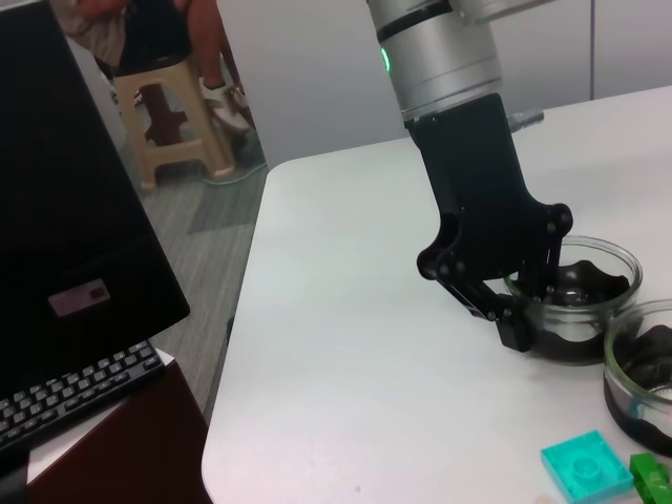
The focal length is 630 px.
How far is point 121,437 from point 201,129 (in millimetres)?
1607

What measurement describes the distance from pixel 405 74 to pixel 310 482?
8.70 inches

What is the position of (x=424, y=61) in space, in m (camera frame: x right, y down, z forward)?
(0.039, -0.092, 0.302)

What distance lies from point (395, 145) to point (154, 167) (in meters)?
1.86

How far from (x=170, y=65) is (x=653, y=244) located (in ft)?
6.23

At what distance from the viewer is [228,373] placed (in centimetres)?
43.2

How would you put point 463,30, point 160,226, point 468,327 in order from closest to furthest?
1. point 463,30
2. point 468,327
3. point 160,226

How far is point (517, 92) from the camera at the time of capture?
0.70 m

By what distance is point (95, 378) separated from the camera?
2.403 feet

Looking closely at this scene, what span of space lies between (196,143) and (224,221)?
0.39 meters

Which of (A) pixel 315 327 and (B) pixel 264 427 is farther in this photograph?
(A) pixel 315 327

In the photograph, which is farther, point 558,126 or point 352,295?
point 558,126

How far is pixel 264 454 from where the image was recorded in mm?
371

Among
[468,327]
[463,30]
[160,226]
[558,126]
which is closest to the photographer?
[463,30]

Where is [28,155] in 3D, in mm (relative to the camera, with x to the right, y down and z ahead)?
(-246, -78, 504)

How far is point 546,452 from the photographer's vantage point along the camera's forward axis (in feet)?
1.05

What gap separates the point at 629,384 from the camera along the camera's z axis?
11.89 inches

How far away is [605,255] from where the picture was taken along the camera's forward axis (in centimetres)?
37.9

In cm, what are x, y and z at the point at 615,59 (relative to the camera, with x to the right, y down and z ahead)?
(28.4, -20.4, 67.0)

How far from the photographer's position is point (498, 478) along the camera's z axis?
0.33m

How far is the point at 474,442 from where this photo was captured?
347mm

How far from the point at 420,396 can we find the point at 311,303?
12.6 centimetres
